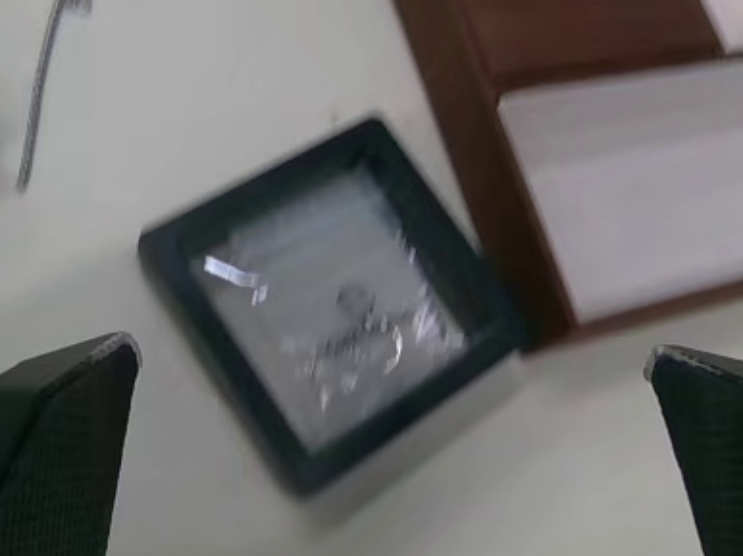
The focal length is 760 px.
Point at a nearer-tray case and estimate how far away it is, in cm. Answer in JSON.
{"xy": [332, 297], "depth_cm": 17.8}
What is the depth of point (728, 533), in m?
0.085
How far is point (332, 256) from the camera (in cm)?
18.1
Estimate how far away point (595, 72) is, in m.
0.188
